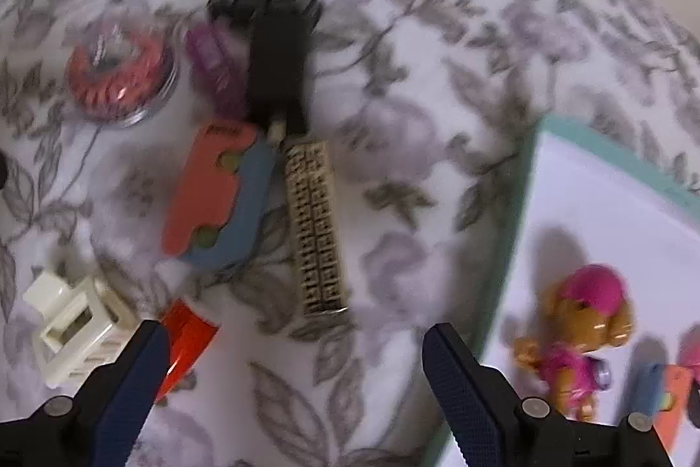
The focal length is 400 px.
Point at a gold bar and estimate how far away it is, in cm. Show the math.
Location: (319, 228)
Endpoints: (303, 142), (324, 313)
Span in the image = √((324 − 303)² + (313 − 142)²) = 172 px
Actual span ≈ 8.0 cm
Distance = focal length × actual span / span in the image = 400 × 8.0 / 172 = 18.6 cm
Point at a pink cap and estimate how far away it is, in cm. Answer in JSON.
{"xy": [597, 289], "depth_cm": 13.3}
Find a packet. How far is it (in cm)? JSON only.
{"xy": [186, 345], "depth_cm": 16.2}
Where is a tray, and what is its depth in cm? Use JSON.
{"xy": [500, 280], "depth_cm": 15.4}
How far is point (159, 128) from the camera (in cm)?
21.7
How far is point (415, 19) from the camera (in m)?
0.223
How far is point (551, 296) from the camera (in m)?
0.157
